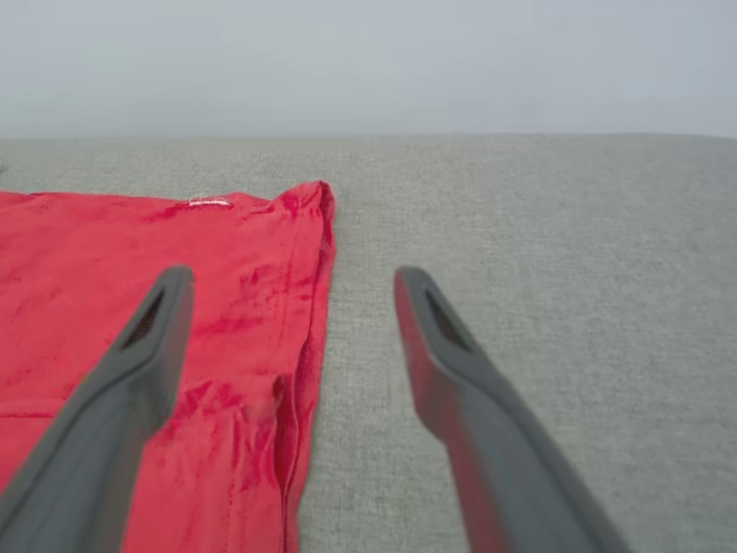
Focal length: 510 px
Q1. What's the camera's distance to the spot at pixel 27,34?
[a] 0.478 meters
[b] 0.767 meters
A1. a

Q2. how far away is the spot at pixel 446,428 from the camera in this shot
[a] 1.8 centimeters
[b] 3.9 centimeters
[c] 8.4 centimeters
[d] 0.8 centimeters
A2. c

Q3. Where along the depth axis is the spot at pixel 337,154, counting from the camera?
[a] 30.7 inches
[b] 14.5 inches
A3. b

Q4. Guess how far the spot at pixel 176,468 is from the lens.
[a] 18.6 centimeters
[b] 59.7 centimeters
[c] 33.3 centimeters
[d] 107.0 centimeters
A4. a

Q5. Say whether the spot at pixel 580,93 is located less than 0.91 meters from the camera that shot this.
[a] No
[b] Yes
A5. b

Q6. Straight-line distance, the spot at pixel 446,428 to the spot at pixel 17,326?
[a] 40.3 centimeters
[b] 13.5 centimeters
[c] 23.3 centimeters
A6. c

